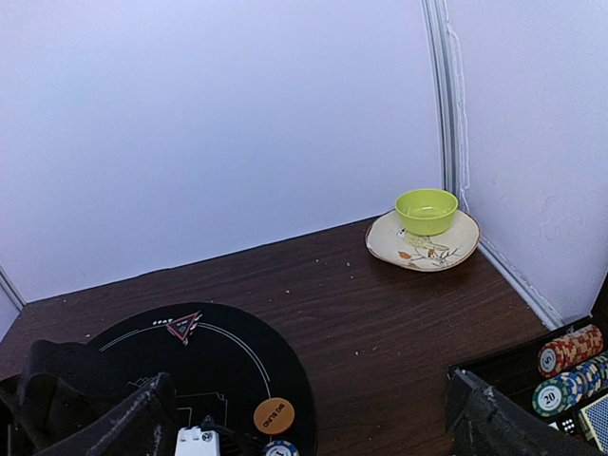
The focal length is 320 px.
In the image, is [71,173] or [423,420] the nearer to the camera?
[423,420]

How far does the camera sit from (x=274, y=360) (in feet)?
1.307

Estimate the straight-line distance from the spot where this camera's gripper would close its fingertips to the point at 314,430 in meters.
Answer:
0.266

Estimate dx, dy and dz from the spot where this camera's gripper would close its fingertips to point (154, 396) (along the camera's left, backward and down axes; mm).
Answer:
(48, 13, -4)

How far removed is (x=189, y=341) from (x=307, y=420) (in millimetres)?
235

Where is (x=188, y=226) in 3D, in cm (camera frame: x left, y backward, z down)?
(24.6, -63.0, 0.2)

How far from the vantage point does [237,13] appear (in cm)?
46.1

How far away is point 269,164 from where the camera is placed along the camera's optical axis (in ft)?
1.959

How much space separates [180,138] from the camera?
0.551 metres

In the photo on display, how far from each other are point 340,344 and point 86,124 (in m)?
0.600

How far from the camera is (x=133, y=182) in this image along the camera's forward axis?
0.575 meters

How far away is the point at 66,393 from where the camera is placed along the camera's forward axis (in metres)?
0.134

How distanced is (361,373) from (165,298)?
39.8cm

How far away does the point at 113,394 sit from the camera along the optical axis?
0.512 feet

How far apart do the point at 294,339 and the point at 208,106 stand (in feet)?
1.365

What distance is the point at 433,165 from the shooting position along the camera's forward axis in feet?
2.083

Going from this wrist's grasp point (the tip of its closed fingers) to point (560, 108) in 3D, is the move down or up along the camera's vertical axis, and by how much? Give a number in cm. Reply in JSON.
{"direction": "up", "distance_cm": 20.0}

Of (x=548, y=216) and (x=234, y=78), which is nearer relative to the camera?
(x=548, y=216)

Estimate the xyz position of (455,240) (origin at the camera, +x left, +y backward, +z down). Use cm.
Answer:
(-24.9, -50.9, 2.6)

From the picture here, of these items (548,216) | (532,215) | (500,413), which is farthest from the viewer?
(532,215)

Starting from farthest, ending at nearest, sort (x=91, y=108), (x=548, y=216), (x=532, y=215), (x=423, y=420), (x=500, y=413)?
(x=91, y=108) > (x=532, y=215) > (x=548, y=216) > (x=423, y=420) > (x=500, y=413)

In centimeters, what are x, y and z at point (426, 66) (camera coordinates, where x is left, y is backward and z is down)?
(-22.5, -54.0, -30.4)

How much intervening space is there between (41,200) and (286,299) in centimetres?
59.9

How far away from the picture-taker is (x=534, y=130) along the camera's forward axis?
0.364 metres

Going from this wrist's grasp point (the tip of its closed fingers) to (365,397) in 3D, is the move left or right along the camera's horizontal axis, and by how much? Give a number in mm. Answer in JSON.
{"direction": "right", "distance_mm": 62}

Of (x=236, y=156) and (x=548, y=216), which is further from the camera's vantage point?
(x=236, y=156)

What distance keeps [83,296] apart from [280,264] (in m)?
0.502
